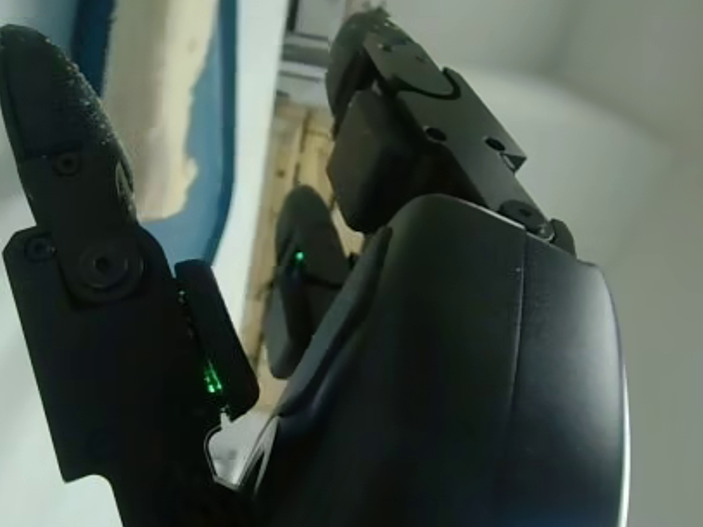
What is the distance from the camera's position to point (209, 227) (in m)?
0.392

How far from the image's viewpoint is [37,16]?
0.139 metres

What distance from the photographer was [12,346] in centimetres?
15.6

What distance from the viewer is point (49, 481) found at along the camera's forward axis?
0.202 meters

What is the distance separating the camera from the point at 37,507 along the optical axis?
0.194 m

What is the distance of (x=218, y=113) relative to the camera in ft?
1.107

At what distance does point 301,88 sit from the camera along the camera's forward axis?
3780 mm
